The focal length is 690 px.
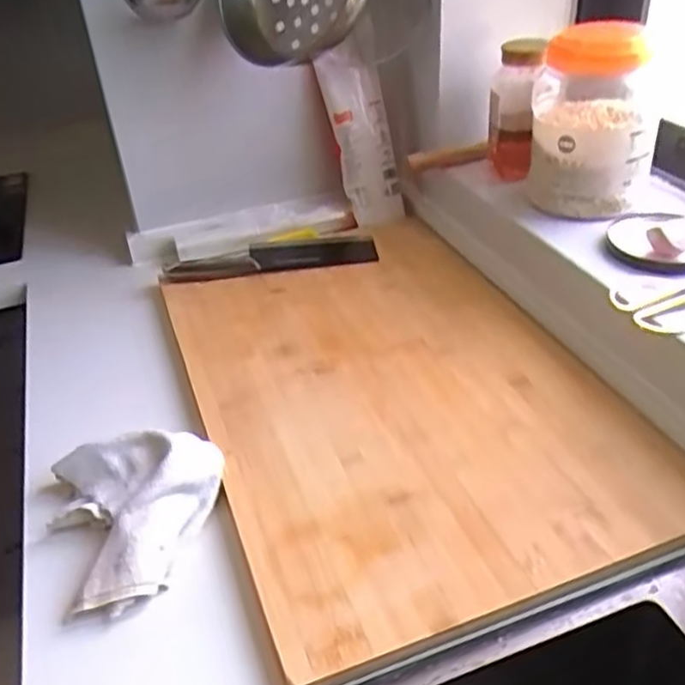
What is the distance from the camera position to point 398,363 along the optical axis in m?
0.754

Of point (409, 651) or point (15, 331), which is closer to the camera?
point (409, 651)

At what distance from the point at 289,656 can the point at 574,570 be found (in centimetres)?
22.7

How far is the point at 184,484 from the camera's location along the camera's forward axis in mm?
616

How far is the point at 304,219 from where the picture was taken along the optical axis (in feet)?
3.357

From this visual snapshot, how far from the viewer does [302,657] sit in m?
0.495

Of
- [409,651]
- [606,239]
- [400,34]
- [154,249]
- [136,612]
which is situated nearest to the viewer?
[409,651]

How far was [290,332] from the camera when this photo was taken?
2.771ft

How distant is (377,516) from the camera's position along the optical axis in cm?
59.0

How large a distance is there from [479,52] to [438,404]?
558 mm

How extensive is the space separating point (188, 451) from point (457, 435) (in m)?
0.255

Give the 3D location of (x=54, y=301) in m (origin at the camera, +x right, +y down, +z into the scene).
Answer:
(-0.442, -0.062, 1.052)

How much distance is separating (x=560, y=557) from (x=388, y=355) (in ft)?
0.971

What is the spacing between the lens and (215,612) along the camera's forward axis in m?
0.588

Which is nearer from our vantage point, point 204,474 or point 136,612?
point 136,612

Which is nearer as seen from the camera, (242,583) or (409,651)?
(409,651)

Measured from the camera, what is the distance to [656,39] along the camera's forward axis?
93.4 centimetres

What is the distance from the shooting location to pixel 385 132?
1.018 meters

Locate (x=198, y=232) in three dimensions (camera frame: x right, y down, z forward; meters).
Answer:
(-0.218, -0.167, 1.041)

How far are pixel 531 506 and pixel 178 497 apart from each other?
309 millimetres

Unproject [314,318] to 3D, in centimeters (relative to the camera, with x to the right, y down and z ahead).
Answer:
(-3.5, -2.9, 85.1)

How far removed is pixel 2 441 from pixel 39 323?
0.868 ft

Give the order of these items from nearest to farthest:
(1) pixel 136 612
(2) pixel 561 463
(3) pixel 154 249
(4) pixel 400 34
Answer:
(1) pixel 136 612 → (2) pixel 561 463 → (4) pixel 400 34 → (3) pixel 154 249
